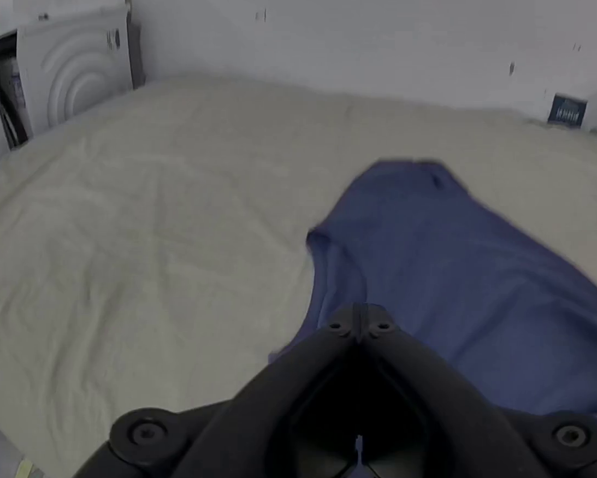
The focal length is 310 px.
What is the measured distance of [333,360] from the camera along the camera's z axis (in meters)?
0.085

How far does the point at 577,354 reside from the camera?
250mm

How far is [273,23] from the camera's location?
972 mm

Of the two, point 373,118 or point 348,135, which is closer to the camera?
point 348,135

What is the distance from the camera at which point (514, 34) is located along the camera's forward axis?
2.428ft

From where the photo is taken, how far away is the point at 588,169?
21.73 inches

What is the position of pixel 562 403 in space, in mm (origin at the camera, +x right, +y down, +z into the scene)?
(249, 191, 213)

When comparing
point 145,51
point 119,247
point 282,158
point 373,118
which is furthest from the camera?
point 145,51

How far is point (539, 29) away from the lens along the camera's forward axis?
69.3 centimetres

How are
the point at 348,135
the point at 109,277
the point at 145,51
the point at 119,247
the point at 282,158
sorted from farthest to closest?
the point at 145,51, the point at 348,135, the point at 282,158, the point at 119,247, the point at 109,277

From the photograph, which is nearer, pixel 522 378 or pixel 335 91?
pixel 522 378

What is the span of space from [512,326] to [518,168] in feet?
1.477

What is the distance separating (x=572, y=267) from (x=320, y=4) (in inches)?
43.35

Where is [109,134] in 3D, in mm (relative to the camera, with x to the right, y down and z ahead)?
(-500, -236, 687)

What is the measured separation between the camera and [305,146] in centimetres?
63.2

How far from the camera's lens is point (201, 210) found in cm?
47.4

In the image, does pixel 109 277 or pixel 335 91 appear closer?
pixel 109 277

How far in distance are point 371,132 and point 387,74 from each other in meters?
0.469

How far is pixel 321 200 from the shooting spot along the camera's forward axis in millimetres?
489

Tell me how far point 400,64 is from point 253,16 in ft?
1.977

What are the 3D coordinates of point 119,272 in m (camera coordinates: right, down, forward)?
(-0.239, 0.054, 0.380)

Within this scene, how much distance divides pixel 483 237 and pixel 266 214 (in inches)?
12.82
